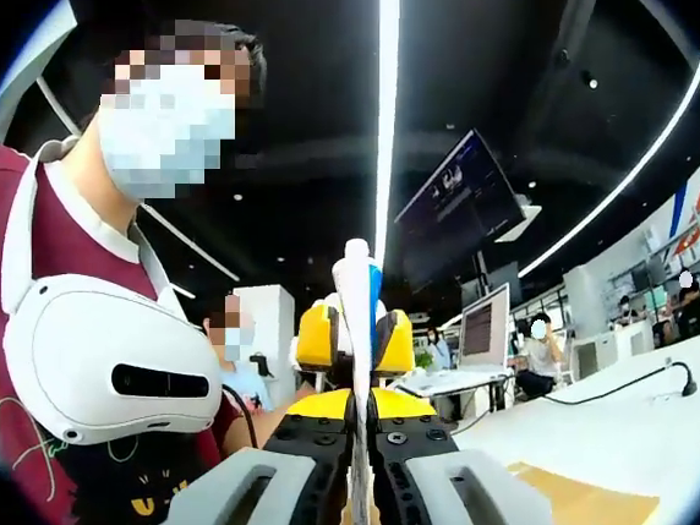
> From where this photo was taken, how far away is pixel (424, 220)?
Roughly 97.3 cm
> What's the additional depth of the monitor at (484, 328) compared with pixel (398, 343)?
Roughly 59.5 cm
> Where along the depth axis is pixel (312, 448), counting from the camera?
Roughly 6.2 cm
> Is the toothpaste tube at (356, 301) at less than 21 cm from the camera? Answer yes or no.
Yes
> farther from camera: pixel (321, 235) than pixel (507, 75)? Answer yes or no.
Yes
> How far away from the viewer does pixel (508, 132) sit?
Roughly 224.5 cm
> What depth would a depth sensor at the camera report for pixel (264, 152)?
Roughly 246.6 cm
